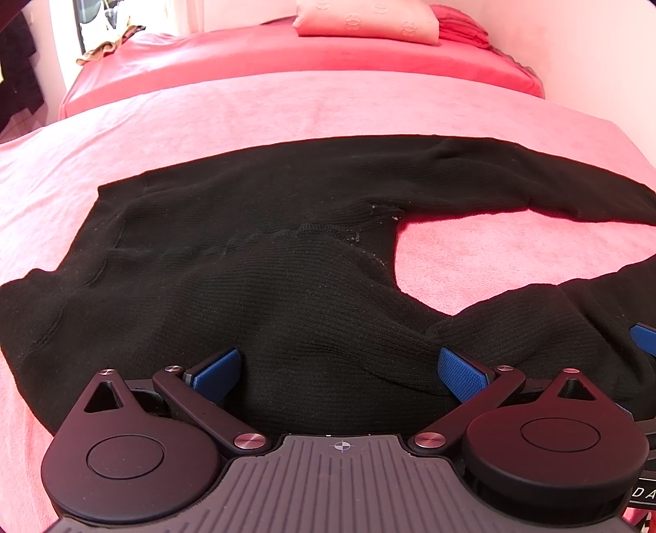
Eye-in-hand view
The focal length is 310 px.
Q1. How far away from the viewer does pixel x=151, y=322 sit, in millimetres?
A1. 147 mm.

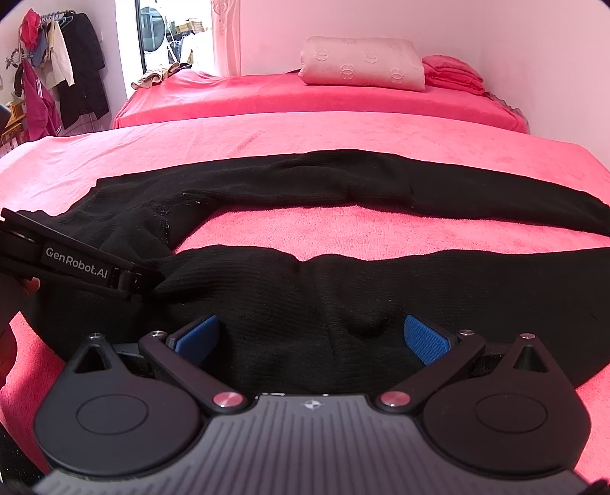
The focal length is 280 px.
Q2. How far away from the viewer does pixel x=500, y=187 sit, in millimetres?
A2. 261 mm.

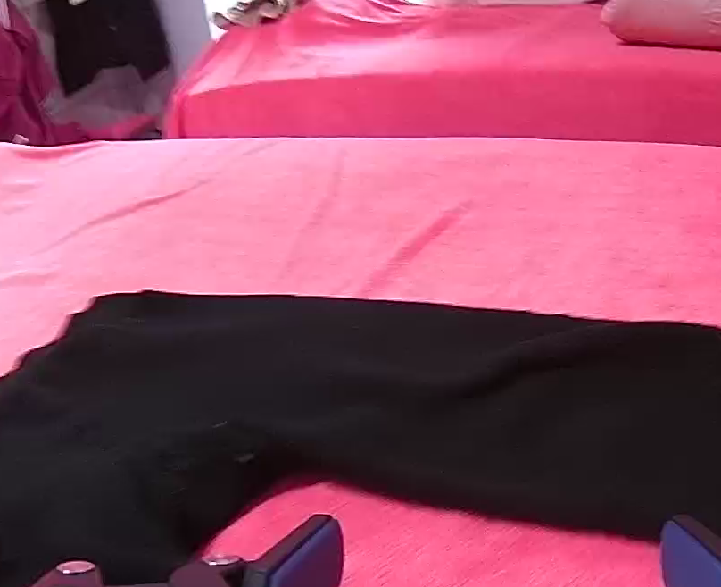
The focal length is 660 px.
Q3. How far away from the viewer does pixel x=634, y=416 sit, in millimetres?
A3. 242 mm.

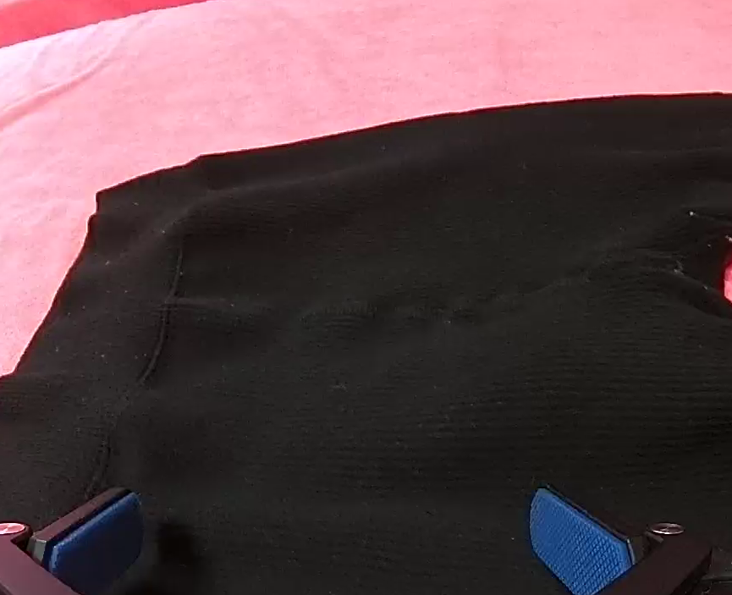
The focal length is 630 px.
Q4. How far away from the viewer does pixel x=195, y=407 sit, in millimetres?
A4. 195 mm.

